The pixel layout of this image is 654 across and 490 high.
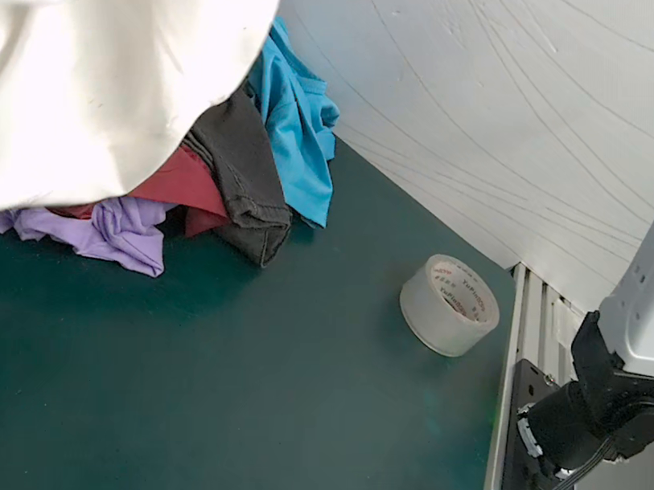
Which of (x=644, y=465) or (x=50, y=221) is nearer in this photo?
(x=50, y=221)

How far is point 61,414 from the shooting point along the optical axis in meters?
0.312

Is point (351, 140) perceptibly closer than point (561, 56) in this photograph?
No

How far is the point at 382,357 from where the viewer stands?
0.534 m

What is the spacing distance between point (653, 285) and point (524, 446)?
0.231 m

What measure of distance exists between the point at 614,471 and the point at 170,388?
0.531 metres

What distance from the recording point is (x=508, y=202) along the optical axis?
81.7 cm

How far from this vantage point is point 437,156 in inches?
31.80

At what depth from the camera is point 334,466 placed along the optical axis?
0.414 meters

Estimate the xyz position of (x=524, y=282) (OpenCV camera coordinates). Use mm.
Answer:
(285, 54, 836)

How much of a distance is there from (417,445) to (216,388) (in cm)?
19.7

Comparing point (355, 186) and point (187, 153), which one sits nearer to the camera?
point (187, 153)

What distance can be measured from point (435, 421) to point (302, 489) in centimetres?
18.1

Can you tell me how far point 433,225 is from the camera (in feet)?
2.593

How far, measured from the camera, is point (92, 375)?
0.341 meters

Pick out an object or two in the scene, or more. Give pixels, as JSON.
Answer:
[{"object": "clear tape roll", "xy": [450, 305]}]

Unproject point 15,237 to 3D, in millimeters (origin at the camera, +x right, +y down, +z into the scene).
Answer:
(-229, -5, 371)

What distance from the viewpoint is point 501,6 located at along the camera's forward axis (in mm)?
711
